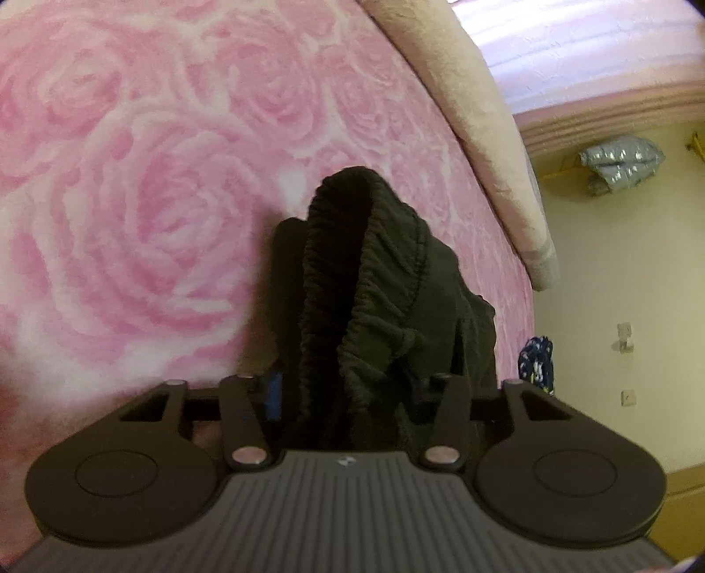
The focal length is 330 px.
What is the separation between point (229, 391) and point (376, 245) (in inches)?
3.05

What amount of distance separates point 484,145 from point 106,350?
71.0 centimetres

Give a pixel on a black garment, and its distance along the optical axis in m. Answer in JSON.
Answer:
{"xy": [379, 265], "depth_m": 0.128}

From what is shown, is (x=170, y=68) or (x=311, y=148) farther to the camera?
(x=311, y=148)

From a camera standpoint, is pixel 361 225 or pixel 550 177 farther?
pixel 550 177

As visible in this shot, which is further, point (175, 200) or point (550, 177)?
point (550, 177)

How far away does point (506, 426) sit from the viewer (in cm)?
7.0

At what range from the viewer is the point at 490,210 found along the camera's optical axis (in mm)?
758

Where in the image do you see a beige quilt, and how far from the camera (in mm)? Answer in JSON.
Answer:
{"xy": [476, 110], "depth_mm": 551}

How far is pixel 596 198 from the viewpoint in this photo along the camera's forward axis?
1875mm

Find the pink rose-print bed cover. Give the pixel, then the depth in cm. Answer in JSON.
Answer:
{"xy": [132, 199], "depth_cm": 11.7}

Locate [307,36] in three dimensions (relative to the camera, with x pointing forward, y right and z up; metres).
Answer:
(0.249, -0.038, 0.235)

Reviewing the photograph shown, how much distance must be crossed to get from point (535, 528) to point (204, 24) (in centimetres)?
27.2

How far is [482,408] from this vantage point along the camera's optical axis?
0.290 ft

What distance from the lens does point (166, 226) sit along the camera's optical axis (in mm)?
130

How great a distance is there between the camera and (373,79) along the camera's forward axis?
34.6cm

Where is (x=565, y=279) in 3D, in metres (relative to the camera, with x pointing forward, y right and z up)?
(1.882, 1.478, 0.019)

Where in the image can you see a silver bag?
(621, 159)

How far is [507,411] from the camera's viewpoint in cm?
7.4

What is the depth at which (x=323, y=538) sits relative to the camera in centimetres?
4.0

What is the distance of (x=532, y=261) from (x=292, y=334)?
1036 mm
